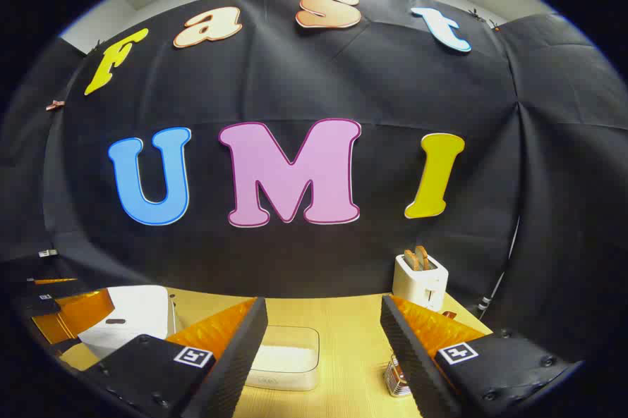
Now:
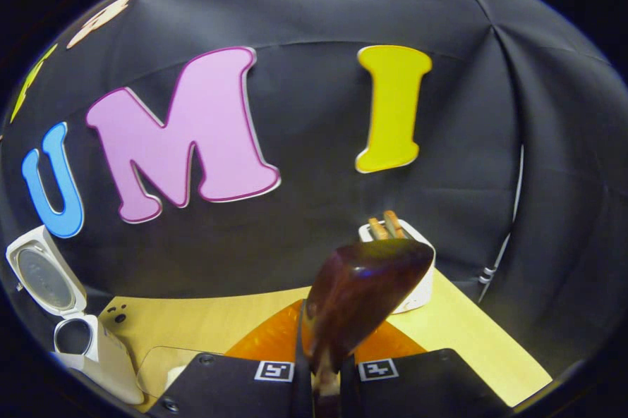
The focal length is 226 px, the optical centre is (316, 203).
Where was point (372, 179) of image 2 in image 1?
[412, 222]
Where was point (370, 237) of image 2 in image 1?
[404, 263]
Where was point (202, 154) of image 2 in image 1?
[313, 190]
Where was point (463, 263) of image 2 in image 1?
[468, 292]
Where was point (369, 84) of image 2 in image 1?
[423, 161]
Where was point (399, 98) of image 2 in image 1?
[441, 170]
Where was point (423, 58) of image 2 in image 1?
[459, 142]
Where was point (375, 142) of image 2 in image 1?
[419, 198]
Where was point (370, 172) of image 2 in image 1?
[412, 218]
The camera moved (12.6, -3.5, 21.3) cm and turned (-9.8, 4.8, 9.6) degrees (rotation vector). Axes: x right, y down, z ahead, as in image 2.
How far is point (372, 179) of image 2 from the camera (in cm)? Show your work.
In image 1: (412, 222)
Lens distortion: too large to triangulate
Depth by eye ≈ 47.2 cm
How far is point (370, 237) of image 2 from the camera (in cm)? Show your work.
In image 1: (404, 263)
Lens distortion: too large to triangulate
Depth by eye ≈ 49.9 cm
